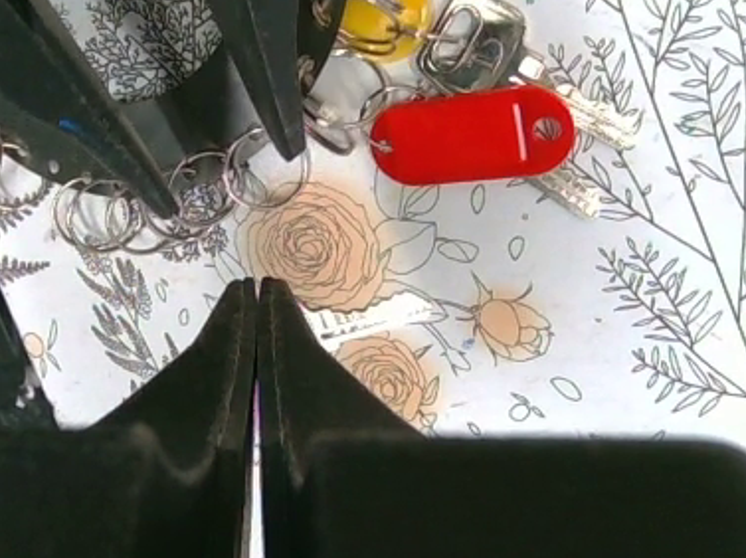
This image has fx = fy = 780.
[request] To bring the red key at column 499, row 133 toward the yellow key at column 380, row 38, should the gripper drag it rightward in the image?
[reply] no
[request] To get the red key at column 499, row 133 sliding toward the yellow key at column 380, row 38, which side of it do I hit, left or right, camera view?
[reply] right
